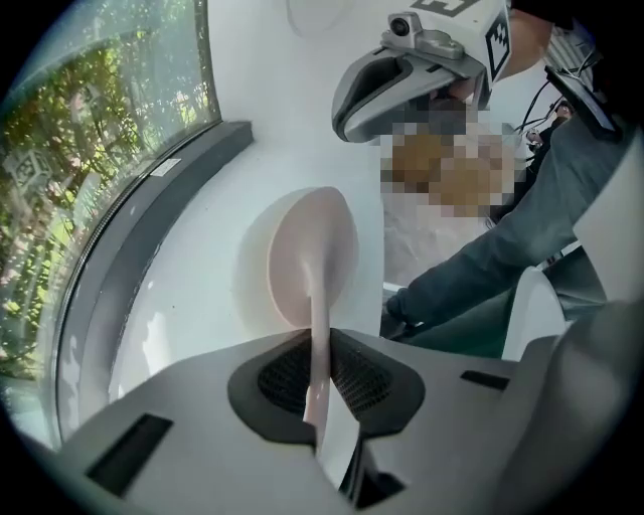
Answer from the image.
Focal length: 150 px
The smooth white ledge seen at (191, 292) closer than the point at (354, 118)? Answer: no
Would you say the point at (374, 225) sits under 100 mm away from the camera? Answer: no
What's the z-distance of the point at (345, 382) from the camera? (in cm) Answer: The depth is 8.3 cm.
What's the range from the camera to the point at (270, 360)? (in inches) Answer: About 2.4 in.
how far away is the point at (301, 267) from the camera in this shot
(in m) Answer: About 0.109 m.
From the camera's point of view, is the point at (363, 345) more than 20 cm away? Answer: no
